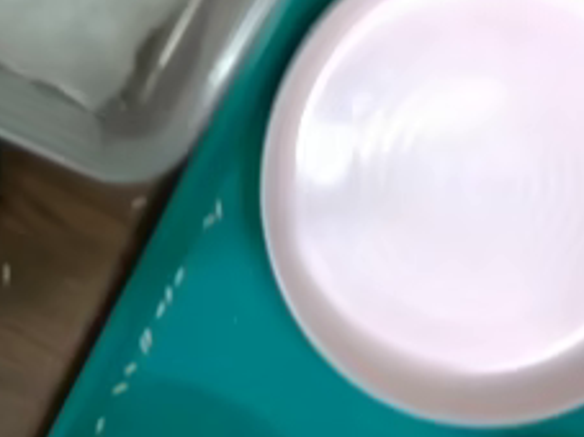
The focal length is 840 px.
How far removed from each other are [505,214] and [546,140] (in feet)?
0.110

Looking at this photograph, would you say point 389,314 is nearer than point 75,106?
No

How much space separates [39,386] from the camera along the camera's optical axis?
1.049ft

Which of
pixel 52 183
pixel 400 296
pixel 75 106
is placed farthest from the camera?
pixel 400 296

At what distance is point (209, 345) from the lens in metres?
0.327

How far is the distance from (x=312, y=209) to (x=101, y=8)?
0.350 feet

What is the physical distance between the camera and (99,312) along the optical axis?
31.9 centimetres

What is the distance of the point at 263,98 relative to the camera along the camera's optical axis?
0.310 meters

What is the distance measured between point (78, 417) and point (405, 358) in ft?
0.420

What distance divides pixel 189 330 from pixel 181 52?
0.350ft

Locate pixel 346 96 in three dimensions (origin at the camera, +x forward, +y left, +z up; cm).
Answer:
(31.2, -2.0, 4.6)

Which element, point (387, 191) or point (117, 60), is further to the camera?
point (387, 191)

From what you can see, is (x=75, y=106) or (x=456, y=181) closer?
(x=75, y=106)

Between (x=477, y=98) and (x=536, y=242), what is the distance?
0.210ft

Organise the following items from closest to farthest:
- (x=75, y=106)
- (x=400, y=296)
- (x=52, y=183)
(x=75, y=106) < (x=52, y=183) < (x=400, y=296)

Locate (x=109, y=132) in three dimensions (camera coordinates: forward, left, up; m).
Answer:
(0.280, 0.062, 0.029)

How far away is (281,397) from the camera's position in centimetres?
33.6

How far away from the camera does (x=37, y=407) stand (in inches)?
12.63

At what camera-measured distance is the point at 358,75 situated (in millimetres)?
311

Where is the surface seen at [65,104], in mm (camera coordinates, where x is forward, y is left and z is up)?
(272, 75, 38)

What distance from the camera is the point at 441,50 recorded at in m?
0.316

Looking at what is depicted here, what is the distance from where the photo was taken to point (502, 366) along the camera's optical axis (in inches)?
13.57

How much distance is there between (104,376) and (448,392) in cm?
13.5
